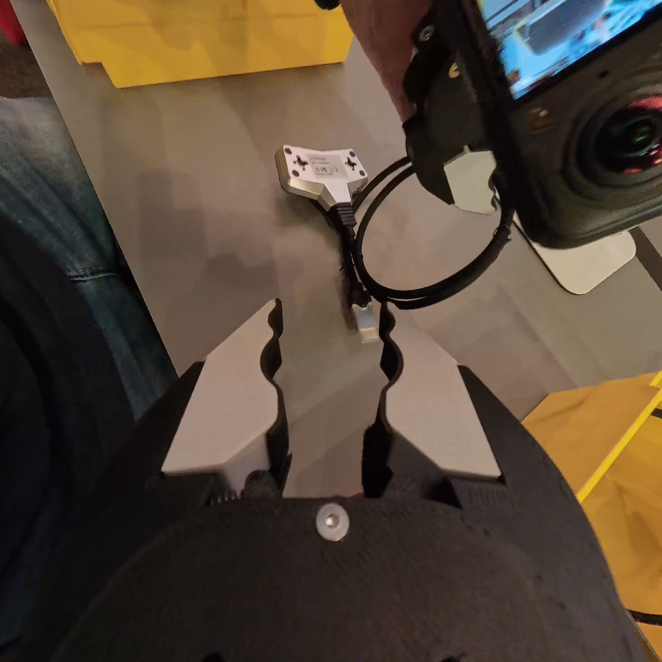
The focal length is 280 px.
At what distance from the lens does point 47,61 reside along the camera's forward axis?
0.864 feet

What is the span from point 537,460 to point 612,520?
0.336m

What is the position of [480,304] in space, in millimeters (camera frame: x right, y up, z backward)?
(163, 29, -303)

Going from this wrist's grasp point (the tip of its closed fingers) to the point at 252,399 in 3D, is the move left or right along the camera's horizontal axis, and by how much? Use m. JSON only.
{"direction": "left", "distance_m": 0.022}

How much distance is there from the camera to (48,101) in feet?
0.962

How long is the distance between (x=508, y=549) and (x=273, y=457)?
5.2 centimetres

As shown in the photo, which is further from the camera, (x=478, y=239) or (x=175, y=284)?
(x=478, y=239)

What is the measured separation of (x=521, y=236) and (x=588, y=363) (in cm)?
16.6

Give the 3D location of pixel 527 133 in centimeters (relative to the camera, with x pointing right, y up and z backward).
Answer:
(5.2, 5.2, -7.3)

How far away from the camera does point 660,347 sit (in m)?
0.346

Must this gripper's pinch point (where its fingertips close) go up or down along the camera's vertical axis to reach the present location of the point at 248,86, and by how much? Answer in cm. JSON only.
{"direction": "up", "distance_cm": 26.0}

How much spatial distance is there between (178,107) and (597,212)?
1.200 feet

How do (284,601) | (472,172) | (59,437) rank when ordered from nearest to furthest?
(284,601) < (472,172) < (59,437)

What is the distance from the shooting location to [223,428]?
0.231ft

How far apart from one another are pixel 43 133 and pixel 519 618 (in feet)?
1.484

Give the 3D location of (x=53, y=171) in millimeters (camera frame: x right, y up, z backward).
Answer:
(-266, 153, -267)

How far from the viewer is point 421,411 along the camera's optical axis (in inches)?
2.99

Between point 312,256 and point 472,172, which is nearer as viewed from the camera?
point 472,172

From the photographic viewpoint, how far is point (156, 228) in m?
0.246

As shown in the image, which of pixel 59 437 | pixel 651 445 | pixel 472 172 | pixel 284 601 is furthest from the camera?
pixel 651 445

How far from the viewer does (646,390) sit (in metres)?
0.198

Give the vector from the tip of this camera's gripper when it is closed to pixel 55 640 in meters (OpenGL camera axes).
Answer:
(-0.040, -0.059, 0.113)

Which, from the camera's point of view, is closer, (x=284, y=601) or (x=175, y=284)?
(x=284, y=601)

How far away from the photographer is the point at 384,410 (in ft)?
0.250

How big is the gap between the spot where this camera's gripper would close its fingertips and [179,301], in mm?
152

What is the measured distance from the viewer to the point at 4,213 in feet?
0.774

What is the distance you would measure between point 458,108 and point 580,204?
77mm
